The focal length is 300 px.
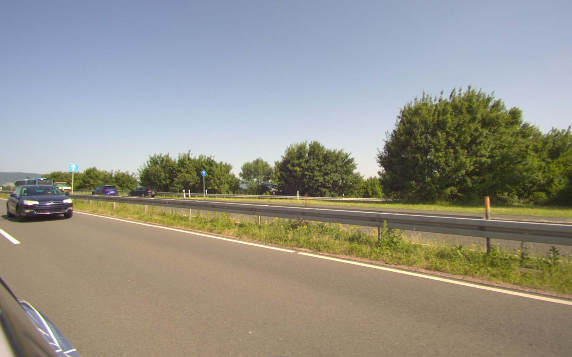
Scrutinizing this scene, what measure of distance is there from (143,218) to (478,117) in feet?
85.4

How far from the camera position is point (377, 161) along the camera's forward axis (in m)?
28.6

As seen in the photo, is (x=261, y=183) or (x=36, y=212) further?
(x=261, y=183)

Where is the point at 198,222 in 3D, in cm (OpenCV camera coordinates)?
(-312, 165, 1114)

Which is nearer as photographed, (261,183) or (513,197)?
(513,197)

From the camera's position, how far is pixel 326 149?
45054 millimetres

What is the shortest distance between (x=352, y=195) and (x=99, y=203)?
36395mm

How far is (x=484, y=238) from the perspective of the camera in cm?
523

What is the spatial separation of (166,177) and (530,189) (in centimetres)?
4868

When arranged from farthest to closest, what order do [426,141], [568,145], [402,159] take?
[568,145] > [402,159] > [426,141]

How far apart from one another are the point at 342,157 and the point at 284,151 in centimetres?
915

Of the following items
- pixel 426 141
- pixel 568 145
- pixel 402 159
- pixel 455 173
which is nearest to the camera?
pixel 455 173

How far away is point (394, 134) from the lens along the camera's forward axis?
94.8ft

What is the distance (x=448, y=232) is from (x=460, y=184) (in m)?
22.3

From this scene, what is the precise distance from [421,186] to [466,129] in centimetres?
587

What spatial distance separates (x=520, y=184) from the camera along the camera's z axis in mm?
25088

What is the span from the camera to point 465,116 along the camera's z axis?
81.8 ft

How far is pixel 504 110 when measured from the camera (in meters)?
28.8

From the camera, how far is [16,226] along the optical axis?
1079cm

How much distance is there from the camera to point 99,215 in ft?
48.1

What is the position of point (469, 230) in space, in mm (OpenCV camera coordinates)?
(3376, 925, 5355)

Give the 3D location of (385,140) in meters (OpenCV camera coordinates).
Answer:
(10.62, -3.69, 30.43)
